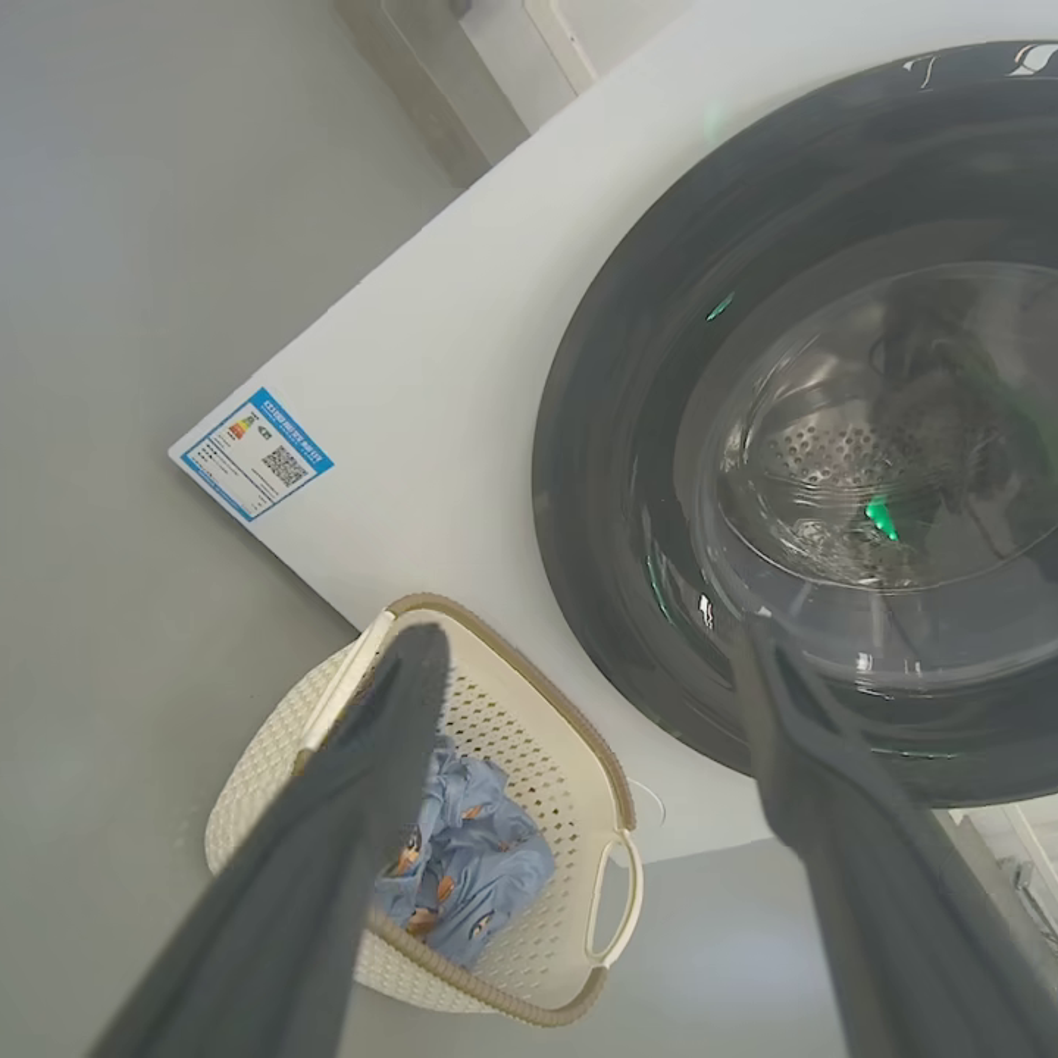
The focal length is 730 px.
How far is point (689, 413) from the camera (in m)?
0.431
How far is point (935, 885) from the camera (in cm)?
6.6
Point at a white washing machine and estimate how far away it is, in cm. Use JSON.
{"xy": [939, 321], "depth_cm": 41.0}
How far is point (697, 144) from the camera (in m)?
0.349
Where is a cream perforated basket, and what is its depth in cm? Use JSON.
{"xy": [515, 725], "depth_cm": 61.7}
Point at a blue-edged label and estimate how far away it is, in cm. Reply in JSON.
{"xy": [253, 457], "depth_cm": 50.5}
